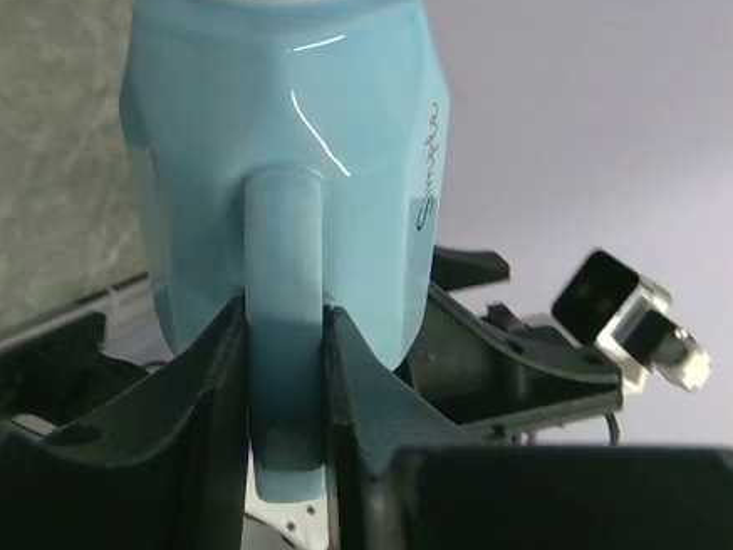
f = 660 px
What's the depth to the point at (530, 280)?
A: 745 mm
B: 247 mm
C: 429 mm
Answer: A
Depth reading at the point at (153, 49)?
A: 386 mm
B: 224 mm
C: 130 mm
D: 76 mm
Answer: C
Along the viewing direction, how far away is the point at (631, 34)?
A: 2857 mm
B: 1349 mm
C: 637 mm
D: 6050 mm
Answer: C
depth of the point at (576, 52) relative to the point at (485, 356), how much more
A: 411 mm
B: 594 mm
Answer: A
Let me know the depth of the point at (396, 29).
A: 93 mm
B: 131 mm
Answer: B
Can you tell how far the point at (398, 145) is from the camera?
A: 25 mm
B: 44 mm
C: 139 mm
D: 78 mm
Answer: C
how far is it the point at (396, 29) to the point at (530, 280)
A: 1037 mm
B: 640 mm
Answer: B
